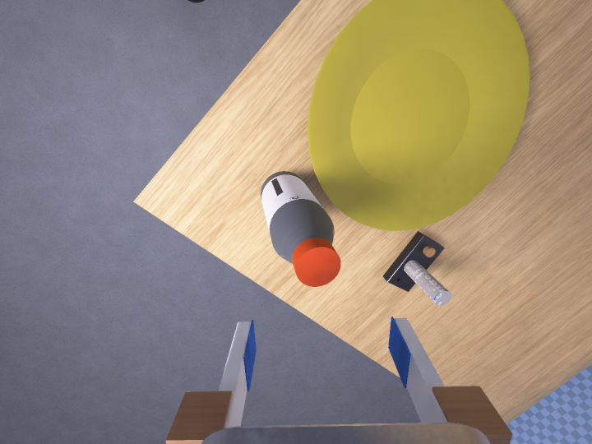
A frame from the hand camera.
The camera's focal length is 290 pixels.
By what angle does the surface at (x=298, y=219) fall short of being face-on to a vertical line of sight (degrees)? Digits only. 68
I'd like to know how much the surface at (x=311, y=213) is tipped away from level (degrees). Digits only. 68
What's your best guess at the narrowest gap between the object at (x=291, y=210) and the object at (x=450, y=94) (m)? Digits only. 0.013
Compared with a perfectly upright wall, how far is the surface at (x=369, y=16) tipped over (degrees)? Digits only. 64
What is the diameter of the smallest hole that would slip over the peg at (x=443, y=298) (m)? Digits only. 0.020
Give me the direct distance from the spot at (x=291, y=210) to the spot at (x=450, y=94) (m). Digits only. 0.229
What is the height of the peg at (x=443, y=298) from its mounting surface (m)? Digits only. 0.065
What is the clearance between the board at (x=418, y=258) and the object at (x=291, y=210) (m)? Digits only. 0.157
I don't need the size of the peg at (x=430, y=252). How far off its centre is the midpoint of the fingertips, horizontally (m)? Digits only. 0.209
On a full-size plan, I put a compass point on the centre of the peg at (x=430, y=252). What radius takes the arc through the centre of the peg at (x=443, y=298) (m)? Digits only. 0.030
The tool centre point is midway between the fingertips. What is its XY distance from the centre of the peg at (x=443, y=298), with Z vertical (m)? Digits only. 0.202
